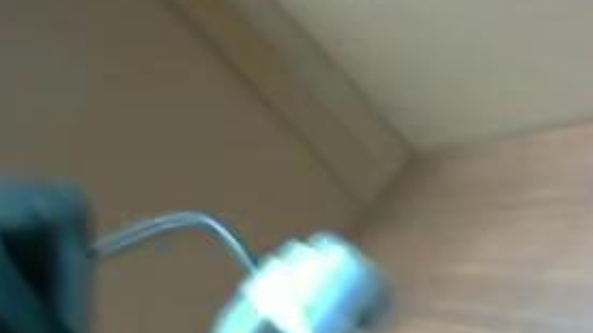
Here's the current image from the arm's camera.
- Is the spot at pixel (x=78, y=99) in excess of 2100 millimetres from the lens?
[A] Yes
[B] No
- B
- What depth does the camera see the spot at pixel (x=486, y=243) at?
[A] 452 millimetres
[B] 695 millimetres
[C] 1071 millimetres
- B
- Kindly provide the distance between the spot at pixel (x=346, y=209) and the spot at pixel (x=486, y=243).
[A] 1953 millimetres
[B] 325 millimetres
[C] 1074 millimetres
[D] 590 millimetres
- B
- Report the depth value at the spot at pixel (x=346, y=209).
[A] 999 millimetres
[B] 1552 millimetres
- A
